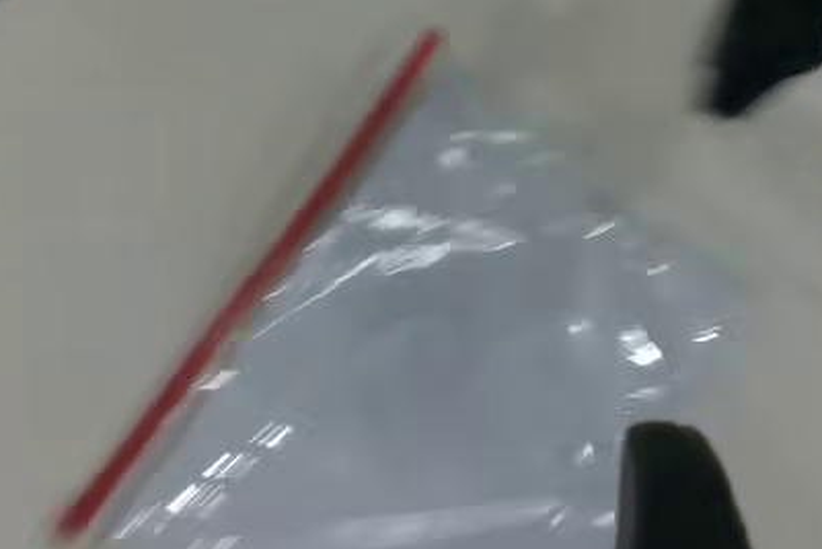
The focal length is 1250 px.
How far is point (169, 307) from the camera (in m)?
0.510
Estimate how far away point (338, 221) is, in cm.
54.1
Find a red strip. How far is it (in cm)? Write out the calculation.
Position in the image: (249, 293)
Opposite edges: (62, 540), (440, 37)
Apparent size = sqrt((440 - 62)^2 + (540 - 37)^2) = 629 px
True size ≈ 27.6 cm
Depth = focal length * true size / apparent size = 1250 * 27.6 / 629 = 54.8 cm
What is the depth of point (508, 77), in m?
0.597
